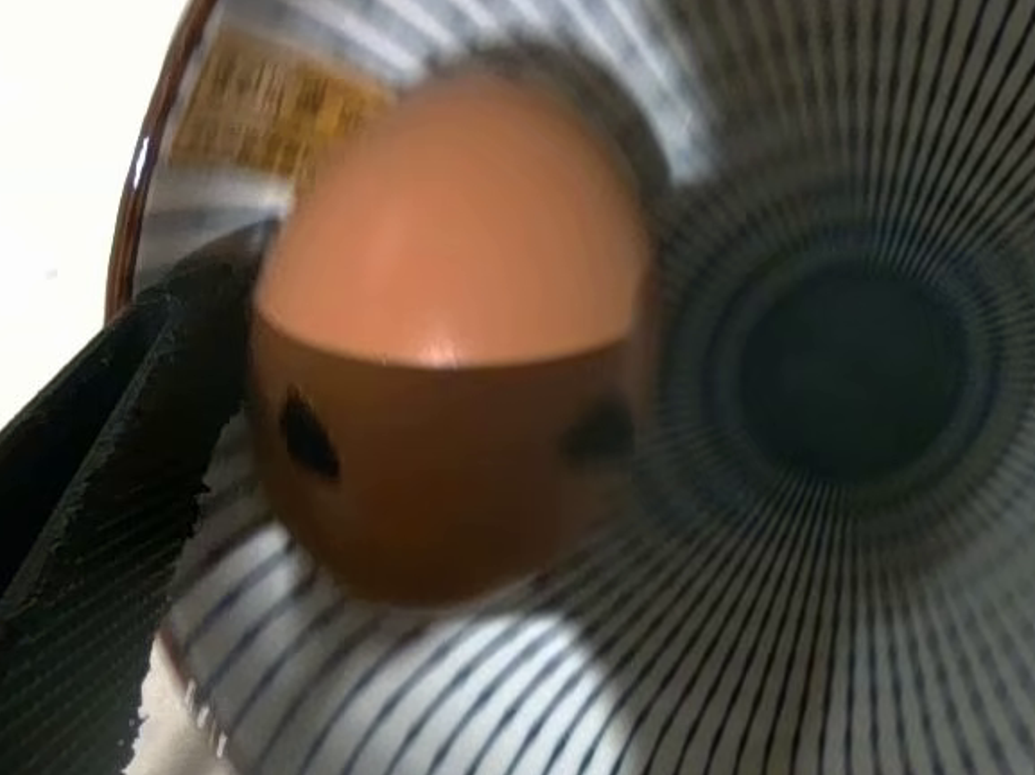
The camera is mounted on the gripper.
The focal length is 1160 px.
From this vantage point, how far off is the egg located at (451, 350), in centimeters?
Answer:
around 11.0 cm
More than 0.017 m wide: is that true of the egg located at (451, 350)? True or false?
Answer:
true
